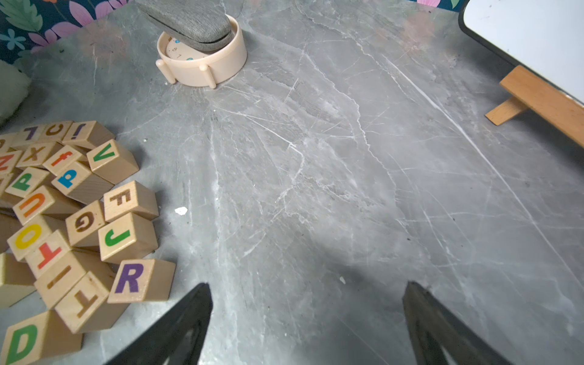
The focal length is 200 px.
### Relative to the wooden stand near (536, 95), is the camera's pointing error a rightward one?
no

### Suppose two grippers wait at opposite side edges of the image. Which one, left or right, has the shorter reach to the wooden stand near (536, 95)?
right

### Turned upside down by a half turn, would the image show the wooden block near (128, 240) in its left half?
no

